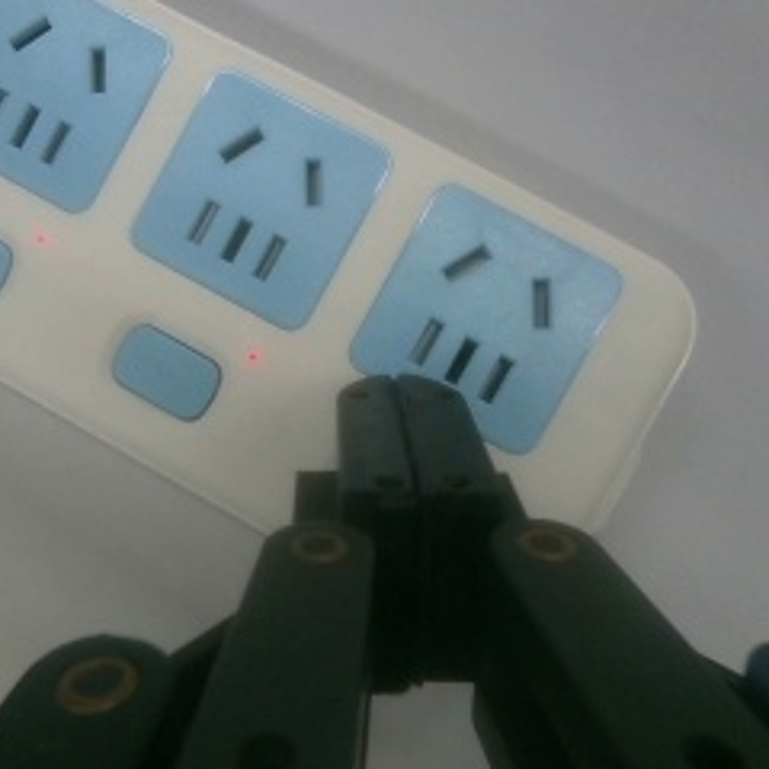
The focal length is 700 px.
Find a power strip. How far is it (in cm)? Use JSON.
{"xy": [145, 222], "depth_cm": 11.7}
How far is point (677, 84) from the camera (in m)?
0.138
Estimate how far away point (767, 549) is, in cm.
13.7
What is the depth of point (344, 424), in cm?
8.7
